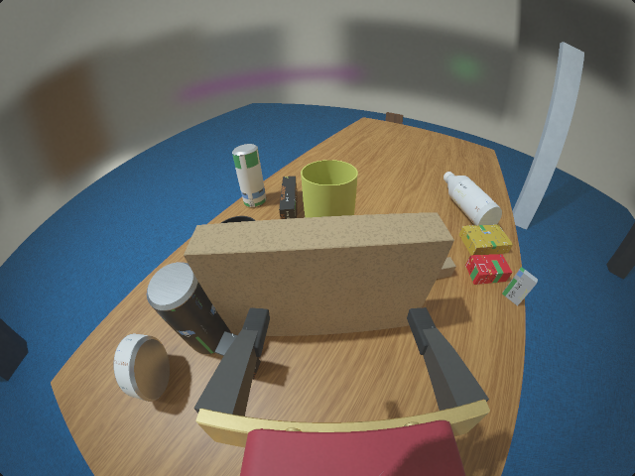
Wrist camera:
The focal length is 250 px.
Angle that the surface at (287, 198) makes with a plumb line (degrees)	90°
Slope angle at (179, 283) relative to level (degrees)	0°
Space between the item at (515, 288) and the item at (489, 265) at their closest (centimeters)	1.9 centimetres
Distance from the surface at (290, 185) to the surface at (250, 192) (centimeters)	8.6 centimetres
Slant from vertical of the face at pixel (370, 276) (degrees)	0°
